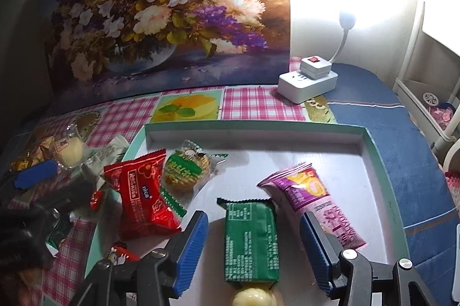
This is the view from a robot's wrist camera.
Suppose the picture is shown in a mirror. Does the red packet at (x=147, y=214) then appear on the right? yes
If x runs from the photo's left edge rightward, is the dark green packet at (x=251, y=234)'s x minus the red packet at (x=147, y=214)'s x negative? no
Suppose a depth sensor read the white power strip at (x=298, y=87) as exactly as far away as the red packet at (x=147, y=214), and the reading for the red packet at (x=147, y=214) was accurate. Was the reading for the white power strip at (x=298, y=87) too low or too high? too low
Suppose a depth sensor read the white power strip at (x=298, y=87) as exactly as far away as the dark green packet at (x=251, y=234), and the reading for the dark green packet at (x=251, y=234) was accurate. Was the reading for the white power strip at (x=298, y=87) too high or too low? too low
